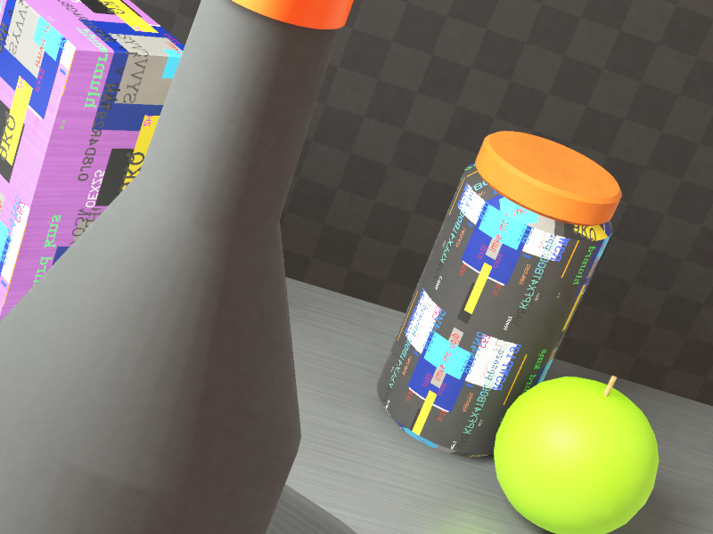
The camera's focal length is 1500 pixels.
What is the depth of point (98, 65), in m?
0.625
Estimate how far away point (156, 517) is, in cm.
31.7
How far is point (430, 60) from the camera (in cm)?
86.8
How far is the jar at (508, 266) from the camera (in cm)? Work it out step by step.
Real span ≈ 16.1 cm
Opposite edges: (427, 444), (563, 146)
Span in the image = √((563 - 427)² + (444 - 146)²) = 328 px
Depth = focal length · real span / span in the image = 1500 · 16.1 / 328 = 73.6 cm
